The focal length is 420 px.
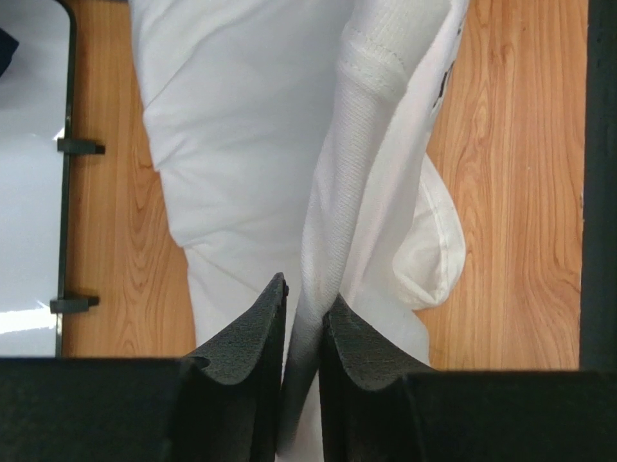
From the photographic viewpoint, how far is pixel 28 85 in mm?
364

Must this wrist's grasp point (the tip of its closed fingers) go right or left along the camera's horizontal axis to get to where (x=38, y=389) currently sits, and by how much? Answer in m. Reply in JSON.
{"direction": "left", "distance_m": 0.019}

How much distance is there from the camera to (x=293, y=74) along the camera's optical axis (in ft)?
1.12

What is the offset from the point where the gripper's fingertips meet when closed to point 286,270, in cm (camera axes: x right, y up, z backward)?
(-1.5, -1.1, -18.1)

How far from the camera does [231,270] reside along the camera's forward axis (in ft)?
1.08

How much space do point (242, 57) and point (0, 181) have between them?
0.23 meters

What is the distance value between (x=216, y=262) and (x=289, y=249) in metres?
0.06

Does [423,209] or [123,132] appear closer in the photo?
[423,209]

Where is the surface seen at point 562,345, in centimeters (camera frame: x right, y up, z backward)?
(19.2, -8.7, -31.3)

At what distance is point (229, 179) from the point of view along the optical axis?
33.6cm

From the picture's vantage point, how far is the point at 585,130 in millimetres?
315

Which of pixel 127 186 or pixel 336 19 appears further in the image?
pixel 127 186

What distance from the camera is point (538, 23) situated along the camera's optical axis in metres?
0.32

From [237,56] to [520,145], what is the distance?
235 millimetres

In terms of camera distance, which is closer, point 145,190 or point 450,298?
point 450,298

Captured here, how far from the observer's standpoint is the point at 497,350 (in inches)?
12.71

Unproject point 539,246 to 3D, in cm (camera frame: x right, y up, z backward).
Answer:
(17.6, -1.2, -31.8)

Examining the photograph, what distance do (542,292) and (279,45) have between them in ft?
0.93

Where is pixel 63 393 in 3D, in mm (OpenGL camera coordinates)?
(-19, -13, -32)

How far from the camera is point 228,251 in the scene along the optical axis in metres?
0.33

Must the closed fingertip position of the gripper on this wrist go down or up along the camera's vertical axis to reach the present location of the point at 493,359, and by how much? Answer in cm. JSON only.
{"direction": "down", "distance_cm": 8.0}

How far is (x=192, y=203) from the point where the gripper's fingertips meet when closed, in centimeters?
20.9

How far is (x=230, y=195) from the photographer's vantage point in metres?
0.34

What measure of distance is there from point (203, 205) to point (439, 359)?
0.739ft
